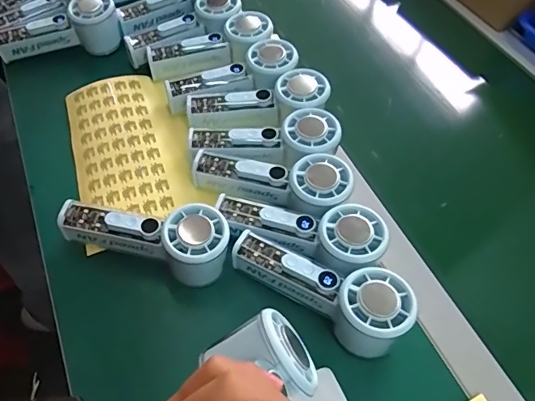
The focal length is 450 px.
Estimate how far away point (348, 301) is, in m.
0.361
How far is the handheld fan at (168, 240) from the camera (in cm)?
41.6
